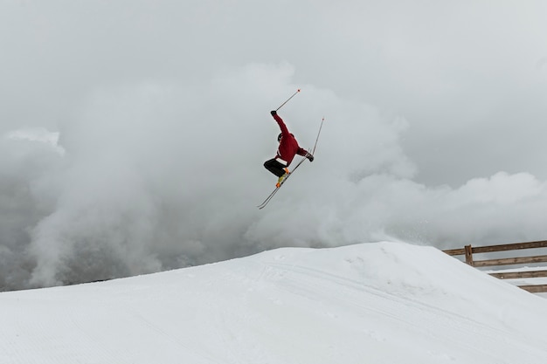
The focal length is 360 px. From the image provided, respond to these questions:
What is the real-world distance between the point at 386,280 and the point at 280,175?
4370 millimetres

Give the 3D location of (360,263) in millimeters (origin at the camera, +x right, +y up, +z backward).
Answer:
(1989, -1859, -8273)

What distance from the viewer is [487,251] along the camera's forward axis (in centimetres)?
1185

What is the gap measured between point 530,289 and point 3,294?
13345 mm

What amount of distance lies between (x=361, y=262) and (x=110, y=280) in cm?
717

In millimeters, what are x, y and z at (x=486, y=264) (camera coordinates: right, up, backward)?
(6829, -2664, -11609)

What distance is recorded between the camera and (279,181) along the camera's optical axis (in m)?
11.2

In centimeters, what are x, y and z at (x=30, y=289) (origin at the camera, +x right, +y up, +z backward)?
(-562, -248, -835)

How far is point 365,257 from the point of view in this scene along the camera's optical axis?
8383mm

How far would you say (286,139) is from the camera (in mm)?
9609

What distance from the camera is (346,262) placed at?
847cm

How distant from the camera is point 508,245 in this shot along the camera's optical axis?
1139cm

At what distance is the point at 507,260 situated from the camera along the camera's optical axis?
11039mm

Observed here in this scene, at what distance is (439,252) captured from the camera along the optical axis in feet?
32.0

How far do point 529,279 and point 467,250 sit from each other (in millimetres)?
9630

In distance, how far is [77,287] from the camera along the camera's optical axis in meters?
8.95
